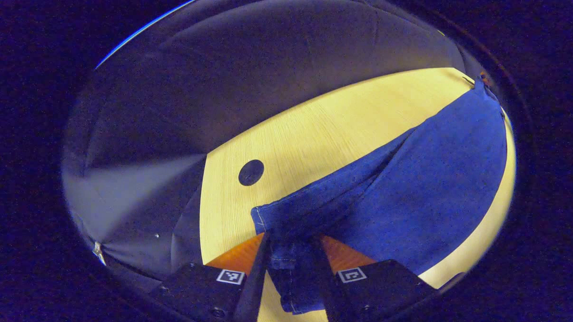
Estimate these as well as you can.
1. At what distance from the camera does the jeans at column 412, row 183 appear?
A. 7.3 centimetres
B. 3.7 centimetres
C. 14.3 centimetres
C
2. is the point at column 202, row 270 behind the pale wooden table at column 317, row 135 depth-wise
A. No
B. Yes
A
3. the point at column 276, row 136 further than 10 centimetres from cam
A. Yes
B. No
A
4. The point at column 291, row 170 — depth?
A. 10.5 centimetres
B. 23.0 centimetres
B
